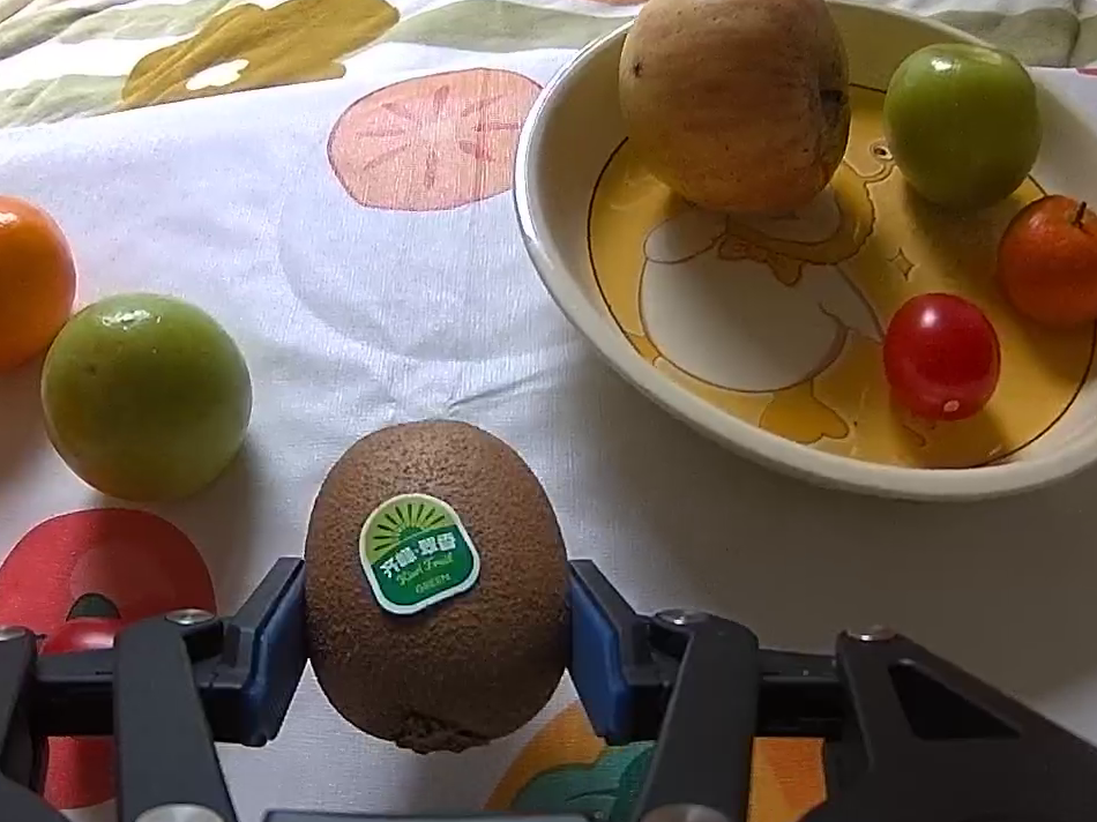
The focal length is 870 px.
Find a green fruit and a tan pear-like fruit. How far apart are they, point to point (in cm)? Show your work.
Green fruit: at (143, 386), depth: about 19.7 cm
Tan pear-like fruit: at (734, 57), depth: about 19.8 cm
Offset in the image plane: about 16.7 cm
Depth offset = 19.8 - 19.7 = 0.1 cm
Total distance = sqrt(offset in the image plane^2 + depth offset^2) = sqrt(16.7^2 + 0.1^2) = 16.7 cm
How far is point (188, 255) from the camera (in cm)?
28.3
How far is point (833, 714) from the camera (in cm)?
8.3
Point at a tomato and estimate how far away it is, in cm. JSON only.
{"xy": [939, 338], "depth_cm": 18.1}
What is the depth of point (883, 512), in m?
0.19
